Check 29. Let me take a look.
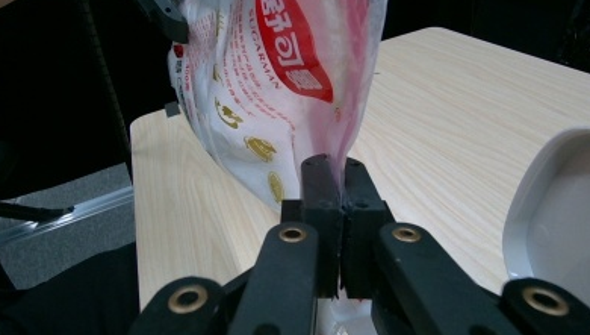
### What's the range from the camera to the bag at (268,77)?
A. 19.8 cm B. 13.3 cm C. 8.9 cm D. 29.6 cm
B

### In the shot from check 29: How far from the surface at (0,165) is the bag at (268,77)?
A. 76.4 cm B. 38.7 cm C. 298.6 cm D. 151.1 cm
B

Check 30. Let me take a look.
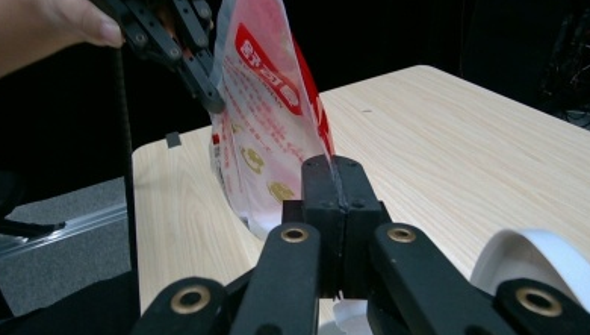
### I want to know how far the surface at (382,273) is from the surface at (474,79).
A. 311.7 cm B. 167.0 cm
B

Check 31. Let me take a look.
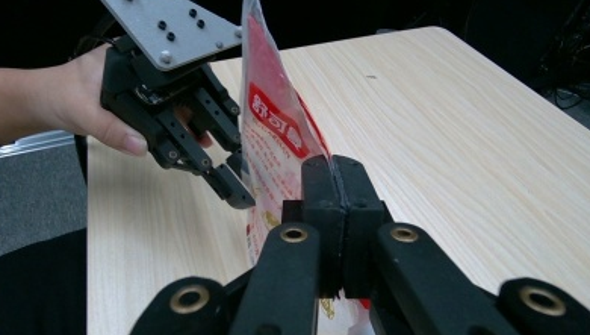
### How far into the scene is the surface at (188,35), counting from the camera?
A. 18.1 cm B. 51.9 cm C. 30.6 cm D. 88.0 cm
A

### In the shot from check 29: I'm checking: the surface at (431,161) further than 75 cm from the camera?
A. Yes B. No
B

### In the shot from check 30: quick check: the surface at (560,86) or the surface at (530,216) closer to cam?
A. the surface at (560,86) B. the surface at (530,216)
B

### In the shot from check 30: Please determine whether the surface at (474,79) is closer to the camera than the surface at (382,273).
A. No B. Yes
A

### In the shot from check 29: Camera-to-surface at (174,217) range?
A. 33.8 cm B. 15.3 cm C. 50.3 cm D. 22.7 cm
A

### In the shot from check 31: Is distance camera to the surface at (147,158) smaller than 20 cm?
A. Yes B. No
B

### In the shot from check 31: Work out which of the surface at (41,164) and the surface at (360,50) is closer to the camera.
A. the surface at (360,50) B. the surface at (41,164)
A

